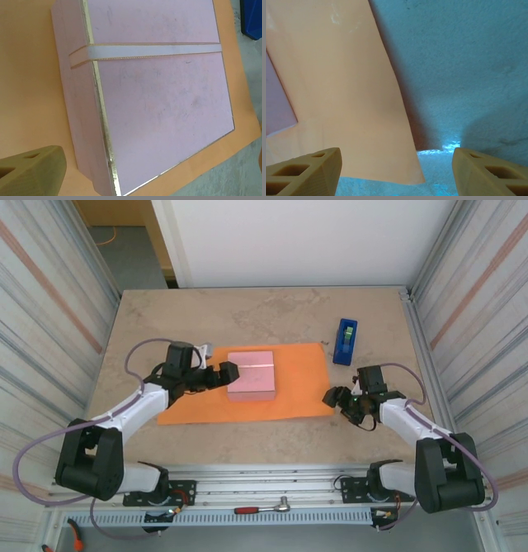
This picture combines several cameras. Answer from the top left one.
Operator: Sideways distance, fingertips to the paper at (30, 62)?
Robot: Left: 4.1 inches
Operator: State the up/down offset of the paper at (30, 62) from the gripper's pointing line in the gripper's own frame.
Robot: Up: 0.7 inches
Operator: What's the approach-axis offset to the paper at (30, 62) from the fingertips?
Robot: 3.0 inches
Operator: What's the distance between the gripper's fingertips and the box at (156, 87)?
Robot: 2.4 inches
